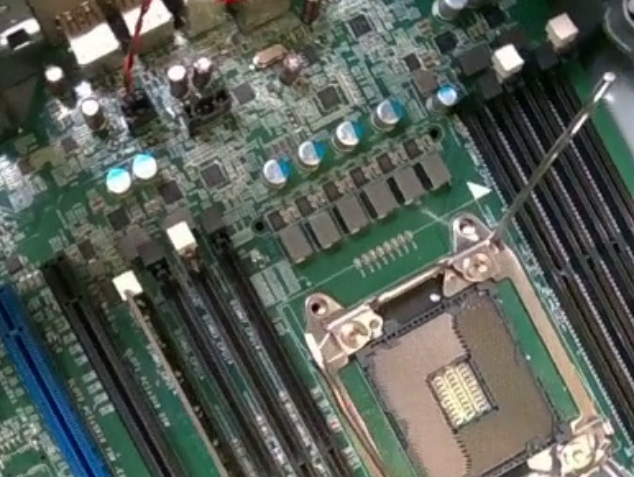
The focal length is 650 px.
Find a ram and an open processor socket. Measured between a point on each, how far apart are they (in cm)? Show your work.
Ram: pixel (179, 385), depth ≈ 20.5 cm
Open processor socket: pixel (465, 397), depth ≈ 21.3 cm
Difference across the image ≈ 9.4 cm
Depth difference = 21.3 - 20.5 = 0.8 cm
Straight-line distance = sqrt(difference across the image^2 + depth difference^2) = sqrt(9.4^2 + 0.8^2) = 9.4 cm
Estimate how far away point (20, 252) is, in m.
0.208
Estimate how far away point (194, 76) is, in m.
0.205
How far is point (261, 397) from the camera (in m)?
0.205
